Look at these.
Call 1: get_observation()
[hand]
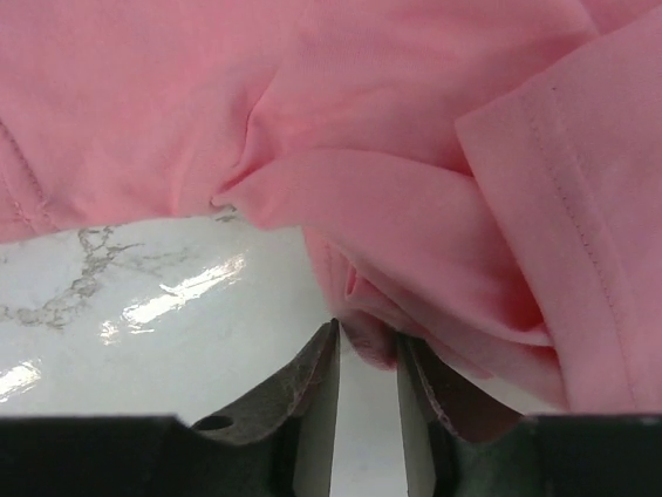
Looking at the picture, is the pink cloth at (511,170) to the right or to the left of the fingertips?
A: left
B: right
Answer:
B
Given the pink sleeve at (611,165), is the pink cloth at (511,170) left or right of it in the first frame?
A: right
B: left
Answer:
B
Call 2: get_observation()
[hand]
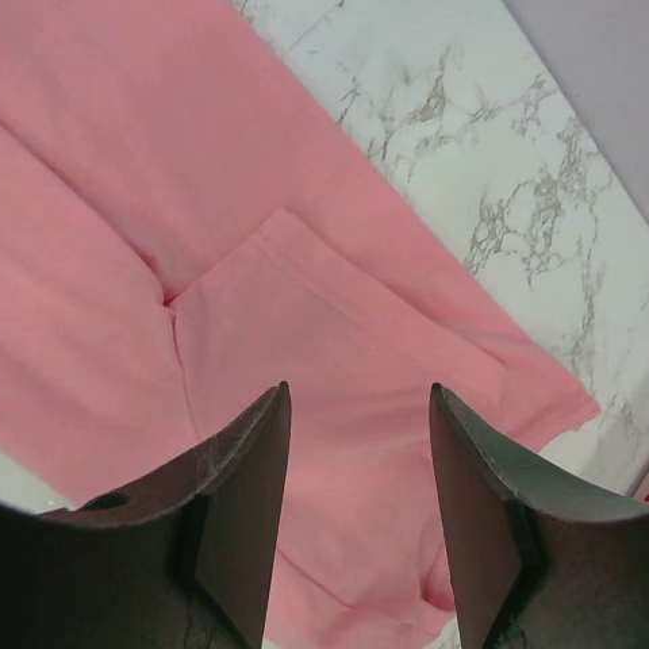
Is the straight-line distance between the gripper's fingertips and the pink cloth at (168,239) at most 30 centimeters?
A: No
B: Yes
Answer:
B
